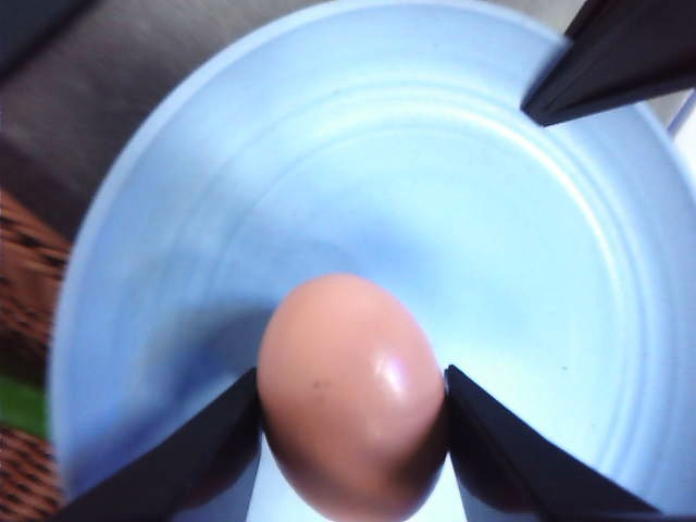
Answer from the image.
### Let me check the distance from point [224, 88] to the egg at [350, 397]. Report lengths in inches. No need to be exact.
~3 inches.

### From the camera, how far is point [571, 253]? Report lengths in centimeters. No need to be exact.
~17 centimeters.

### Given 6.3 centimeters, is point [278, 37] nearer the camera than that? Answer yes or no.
No.

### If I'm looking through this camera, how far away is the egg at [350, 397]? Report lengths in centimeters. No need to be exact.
~10 centimeters.

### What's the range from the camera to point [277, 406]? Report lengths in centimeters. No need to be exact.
~10 centimeters.

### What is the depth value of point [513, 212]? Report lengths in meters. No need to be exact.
~0.17 meters.

